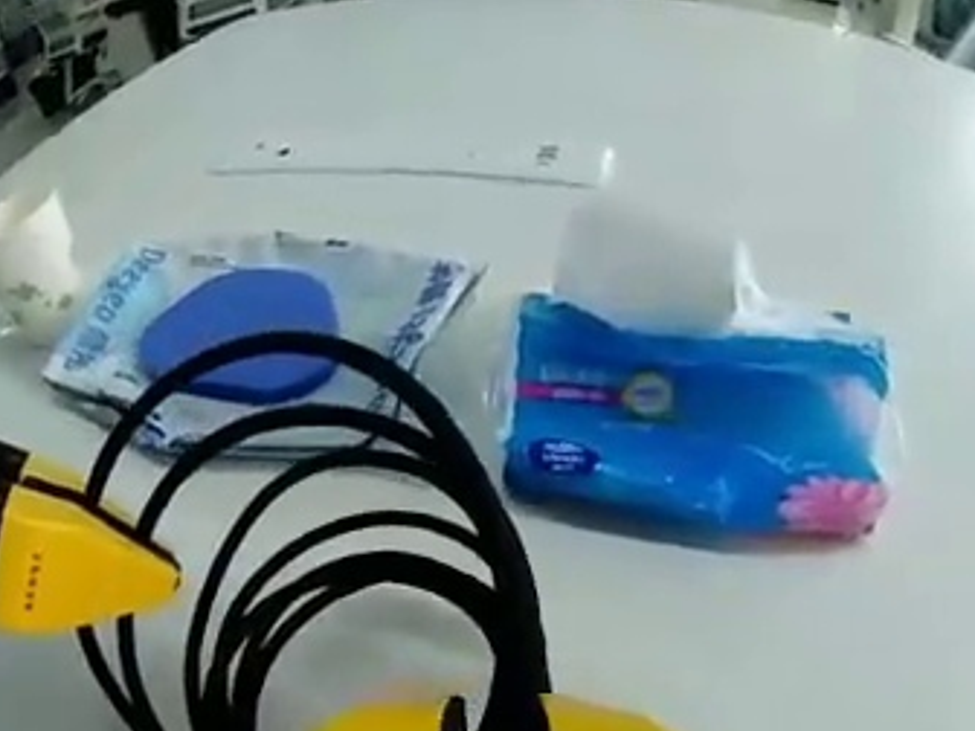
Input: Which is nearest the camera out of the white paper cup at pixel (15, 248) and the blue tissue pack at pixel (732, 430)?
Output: blue tissue pack
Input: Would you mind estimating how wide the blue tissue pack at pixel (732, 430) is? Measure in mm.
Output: 63
